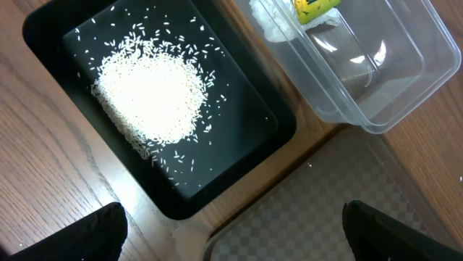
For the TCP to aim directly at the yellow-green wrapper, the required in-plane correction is 9.1cm right and 7.8cm up.
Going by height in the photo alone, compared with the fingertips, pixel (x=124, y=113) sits higher.
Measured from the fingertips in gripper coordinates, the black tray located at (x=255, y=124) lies 2.8cm right, 5.6cm down and 21.0cm forward.
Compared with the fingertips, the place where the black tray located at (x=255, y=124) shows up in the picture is higher.
